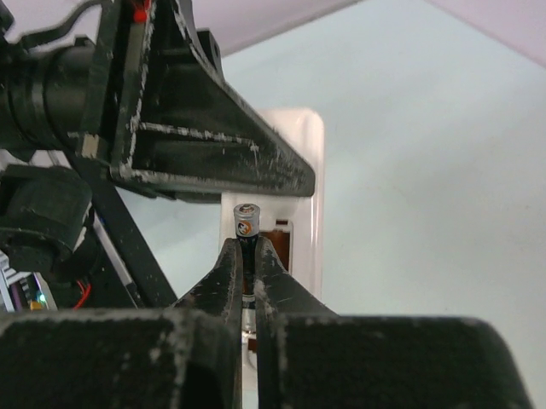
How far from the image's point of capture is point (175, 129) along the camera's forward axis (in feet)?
0.521

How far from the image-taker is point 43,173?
12.25 inches

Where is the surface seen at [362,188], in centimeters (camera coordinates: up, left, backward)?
(2.1, -11.6, -49.0)

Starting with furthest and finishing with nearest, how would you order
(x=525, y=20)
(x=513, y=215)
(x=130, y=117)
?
1. (x=525, y=20)
2. (x=513, y=215)
3. (x=130, y=117)

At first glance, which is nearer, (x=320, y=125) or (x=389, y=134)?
(x=320, y=125)

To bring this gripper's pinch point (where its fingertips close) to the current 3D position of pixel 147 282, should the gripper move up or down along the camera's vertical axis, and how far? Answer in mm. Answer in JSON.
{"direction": "down", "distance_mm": 71}

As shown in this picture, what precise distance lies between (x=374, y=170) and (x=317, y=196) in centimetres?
36.4

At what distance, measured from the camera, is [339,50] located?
0.652 metres

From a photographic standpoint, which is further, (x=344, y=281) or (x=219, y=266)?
(x=344, y=281)

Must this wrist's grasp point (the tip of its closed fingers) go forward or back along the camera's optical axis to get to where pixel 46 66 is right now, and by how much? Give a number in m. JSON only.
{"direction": "forward", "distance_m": 0.026}

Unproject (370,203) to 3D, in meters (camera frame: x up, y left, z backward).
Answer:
(0.002, -0.124, -0.478)

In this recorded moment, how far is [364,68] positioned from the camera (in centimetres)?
62.8

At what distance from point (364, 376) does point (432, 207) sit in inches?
19.14

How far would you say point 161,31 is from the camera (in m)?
0.165

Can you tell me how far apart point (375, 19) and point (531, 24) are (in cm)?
25.3

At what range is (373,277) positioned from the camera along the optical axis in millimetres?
422

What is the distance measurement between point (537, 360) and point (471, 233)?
0.147 metres

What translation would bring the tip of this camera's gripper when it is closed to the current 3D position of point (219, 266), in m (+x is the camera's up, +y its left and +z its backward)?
(-0.001, 0.007, 0.038)

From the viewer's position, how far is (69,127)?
7.08 inches

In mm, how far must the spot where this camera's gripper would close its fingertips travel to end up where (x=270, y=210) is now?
24

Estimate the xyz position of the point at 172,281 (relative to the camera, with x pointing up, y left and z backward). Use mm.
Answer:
(-88, 115, -412)

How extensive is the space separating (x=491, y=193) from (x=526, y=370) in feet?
0.712

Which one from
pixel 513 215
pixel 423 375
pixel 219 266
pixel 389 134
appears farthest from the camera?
pixel 389 134

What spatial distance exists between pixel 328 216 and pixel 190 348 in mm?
438

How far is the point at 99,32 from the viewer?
0.529 ft

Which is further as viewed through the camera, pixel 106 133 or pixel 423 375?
pixel 106 133

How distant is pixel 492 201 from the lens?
1.597 ft
